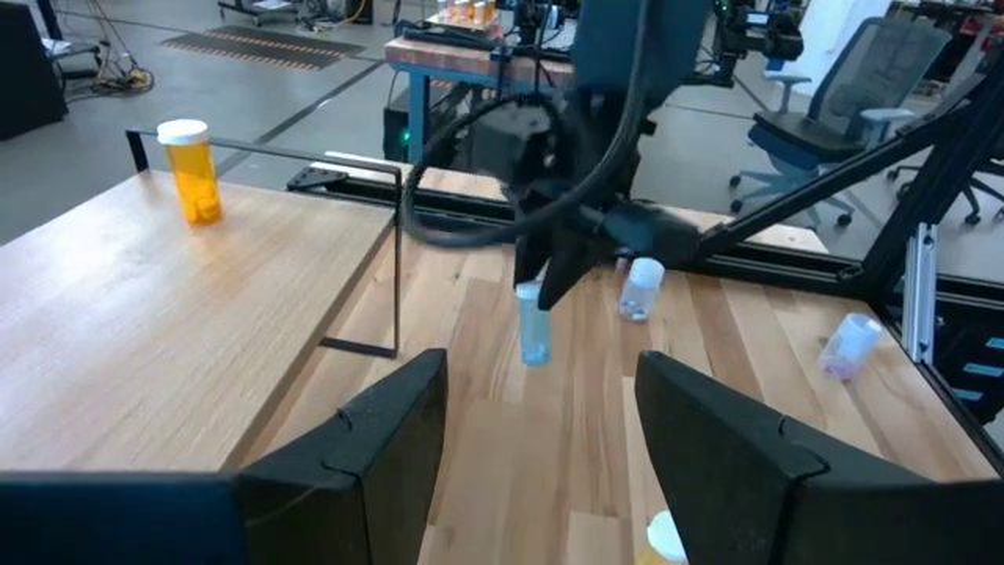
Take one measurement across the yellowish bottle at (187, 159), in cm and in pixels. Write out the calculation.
True span ~ 6.5 cm
Endpoints: (180, 119), (199, 224)
Apparent span = sqrt((199 - 180)**2 + (224 - 119)**2) = 107 px
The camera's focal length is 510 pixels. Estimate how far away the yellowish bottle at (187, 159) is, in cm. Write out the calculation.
Depth = focal length * true span / apparent span = 510 * 6.5 / 107 = 31.0 cm
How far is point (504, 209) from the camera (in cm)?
67.3
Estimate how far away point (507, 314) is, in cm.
52.5
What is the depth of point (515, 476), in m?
0.373
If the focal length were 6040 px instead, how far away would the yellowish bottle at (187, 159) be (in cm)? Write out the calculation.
Depth = focal length * true span / apparent span = 6040 * 6.5 / 107 = 366.9 cm
